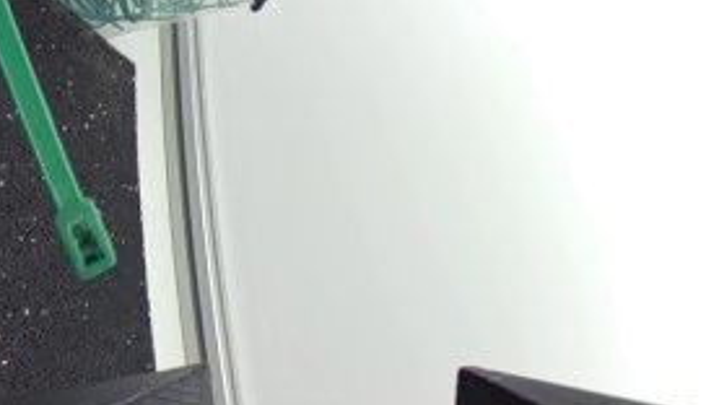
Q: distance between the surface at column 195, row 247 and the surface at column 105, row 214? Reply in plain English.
About 14.7 cm, straight-line.
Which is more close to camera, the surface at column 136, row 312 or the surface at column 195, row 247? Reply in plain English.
The surface at column 136, row 312 is nearer.
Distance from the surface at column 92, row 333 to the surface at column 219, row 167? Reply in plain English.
Straight line: 29.3 cm.
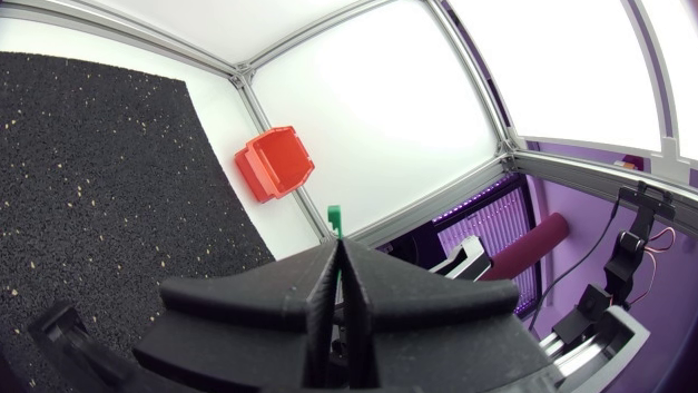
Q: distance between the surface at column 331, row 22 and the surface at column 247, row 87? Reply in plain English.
About 36.3 cm, straight-line.
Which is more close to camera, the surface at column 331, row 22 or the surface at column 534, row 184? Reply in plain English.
The surface at column 331, row 22 is nearer.
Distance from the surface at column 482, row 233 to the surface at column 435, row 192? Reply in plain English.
Straight line: 228.8 cm.
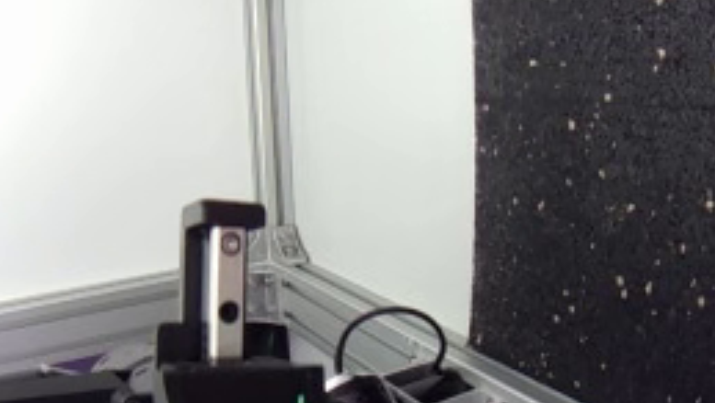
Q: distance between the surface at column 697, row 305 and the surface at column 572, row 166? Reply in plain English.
About 12.4 cm, straight-line.
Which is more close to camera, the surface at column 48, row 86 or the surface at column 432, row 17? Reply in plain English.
The surface at column 432, row 17 is nearer.
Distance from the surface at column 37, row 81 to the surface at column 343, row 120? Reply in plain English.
Straight line: 35.4 cm.
